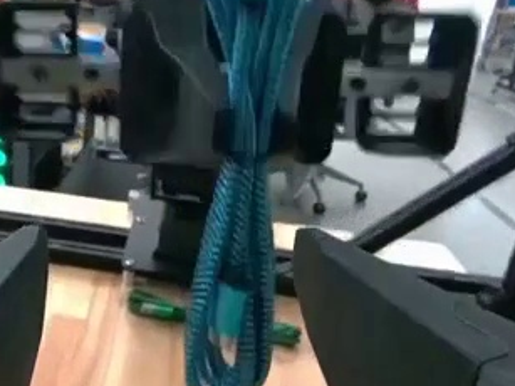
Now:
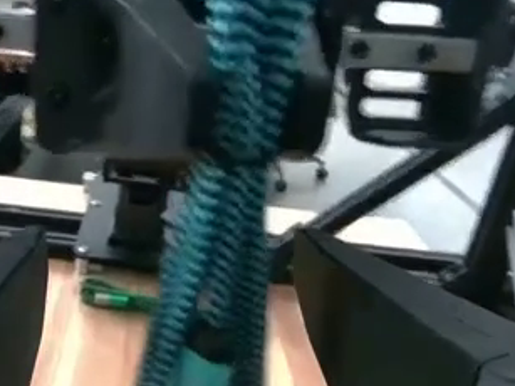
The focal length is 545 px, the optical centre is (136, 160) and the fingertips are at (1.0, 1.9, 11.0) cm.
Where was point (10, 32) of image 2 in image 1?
[103, 75]
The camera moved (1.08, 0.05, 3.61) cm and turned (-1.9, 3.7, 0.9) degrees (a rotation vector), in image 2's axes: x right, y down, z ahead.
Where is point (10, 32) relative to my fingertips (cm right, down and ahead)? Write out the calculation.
In image 1: (103, 75)
Lens distortion: small
With the camera's turn undone = (103, 75) rotated by (1.9, -3.7, -0.9) degrees = (66, 57)
Shift in x = 66 - 10 = 56 px
Pixels from centre = 66 - 136 = -70 px
Depth = (focal length * move right - pixels from centre * move ahead) / shift = (545 * 1.08 - (-70) * 3.61) / 56 = (588.6 - (-252.7)) / 56 = 841.3 / 56 = 15.0 cm
Right of the camera = (x - centre x) * depth / focal length = (10 - 136) * 15.0 / 545 = -3.5 cm
Down from the camera = (y - centre y) * depth / focal length = (32 - 160) * 15.0 / 545 = -3.5 cm
Offset = (right, down, depth) - fingertips = (-3.5, -3.5, 15.0) - (1.0, 1.9, 11.0) = (-4.5, -5.4, 4.0) cm
Would the fingertips close on that exact spot? no
